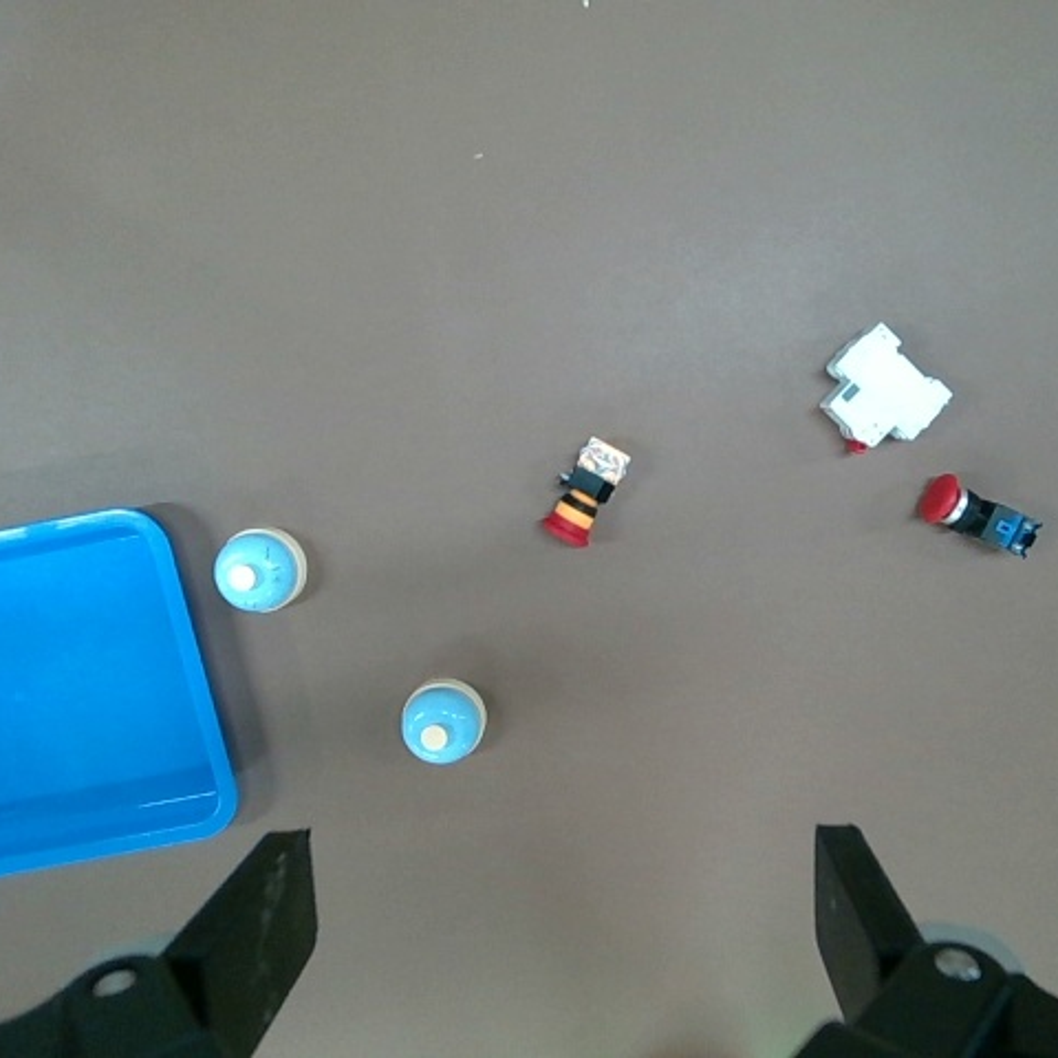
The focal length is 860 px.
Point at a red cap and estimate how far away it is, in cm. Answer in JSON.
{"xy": [940, 497], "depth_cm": 61.5}
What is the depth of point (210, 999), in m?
0.113
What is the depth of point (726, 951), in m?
0.701
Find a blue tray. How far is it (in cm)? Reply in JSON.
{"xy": [65, 721], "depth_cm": 67.4}
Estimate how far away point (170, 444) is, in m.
0.645
